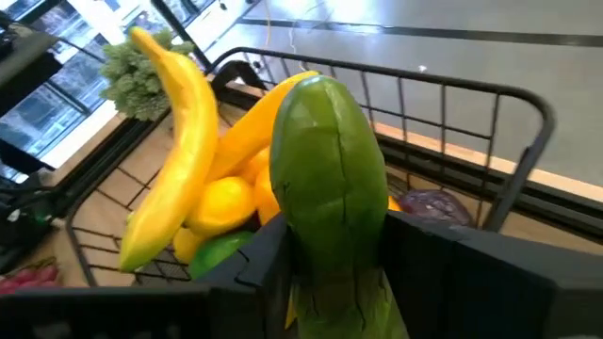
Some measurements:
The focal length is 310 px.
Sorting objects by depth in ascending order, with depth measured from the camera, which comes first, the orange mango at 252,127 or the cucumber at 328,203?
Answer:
the cucumber
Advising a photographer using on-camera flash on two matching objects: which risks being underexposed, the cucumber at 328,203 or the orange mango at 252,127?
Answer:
the orange mango
